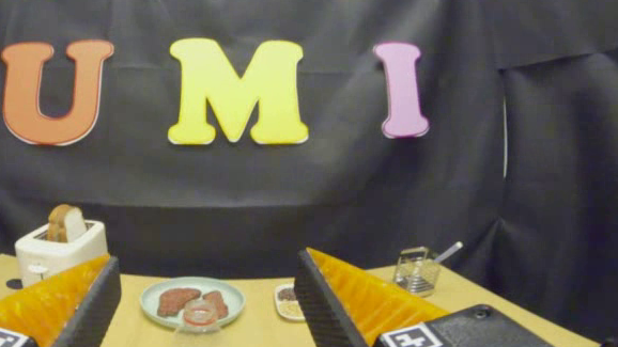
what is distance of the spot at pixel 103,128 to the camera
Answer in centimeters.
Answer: It's roughly 69.2 centimeters from the lens.
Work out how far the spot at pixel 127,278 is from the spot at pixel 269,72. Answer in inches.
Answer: About 25.8 inches apart.
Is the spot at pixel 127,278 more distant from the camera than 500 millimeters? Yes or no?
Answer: Yes.
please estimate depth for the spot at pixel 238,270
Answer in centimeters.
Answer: Maybe 81.6 centimeters.
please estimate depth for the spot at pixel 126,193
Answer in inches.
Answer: Approximately 28.2 inches.
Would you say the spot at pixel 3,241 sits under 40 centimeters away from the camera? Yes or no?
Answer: No.
